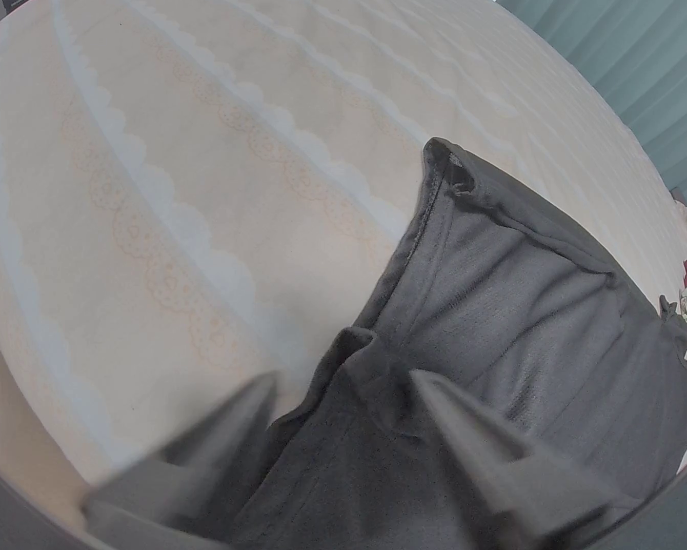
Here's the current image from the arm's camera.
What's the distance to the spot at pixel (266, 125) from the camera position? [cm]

Approximately 13.2 cm.

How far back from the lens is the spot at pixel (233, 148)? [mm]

Approximately 121 mm.

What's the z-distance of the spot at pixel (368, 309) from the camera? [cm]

The camera is 11.6 cm from the spot at pixel (368, 309).

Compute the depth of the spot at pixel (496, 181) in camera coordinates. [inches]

5.6 in.

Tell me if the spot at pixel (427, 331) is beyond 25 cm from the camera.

No

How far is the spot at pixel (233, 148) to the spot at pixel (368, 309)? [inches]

Around 4.1 in, point to point.

